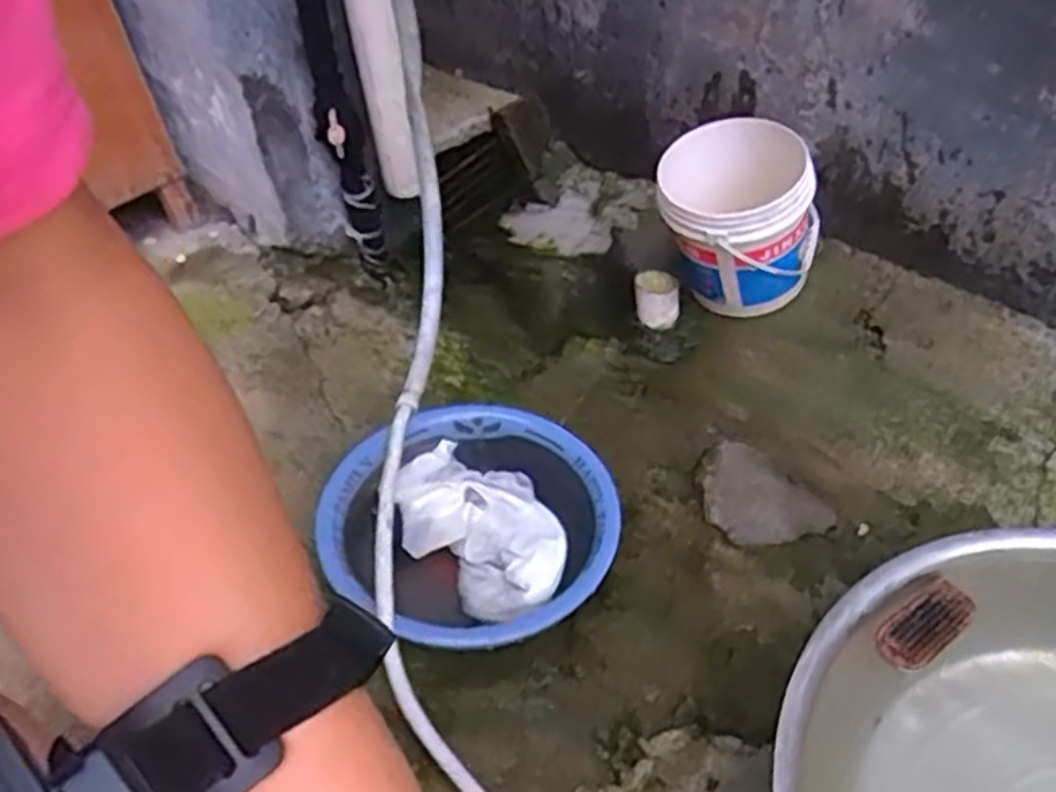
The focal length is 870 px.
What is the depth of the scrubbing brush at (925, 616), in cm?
95.9
